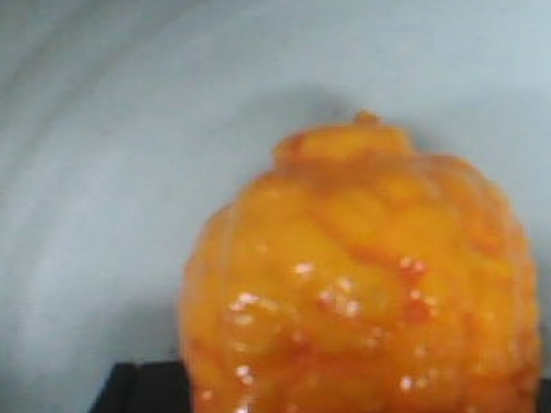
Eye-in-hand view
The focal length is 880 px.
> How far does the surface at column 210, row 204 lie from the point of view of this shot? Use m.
about 0.129 m
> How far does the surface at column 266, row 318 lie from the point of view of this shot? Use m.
about 0.094 m
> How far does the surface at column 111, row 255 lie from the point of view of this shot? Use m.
about 0.127 m
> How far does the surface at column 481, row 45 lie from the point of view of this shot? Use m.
about 0.132 m
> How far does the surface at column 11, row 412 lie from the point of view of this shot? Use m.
about 0.125 m
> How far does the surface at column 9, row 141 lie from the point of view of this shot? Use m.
about 0.122 m
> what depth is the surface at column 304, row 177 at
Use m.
about 0.102 m
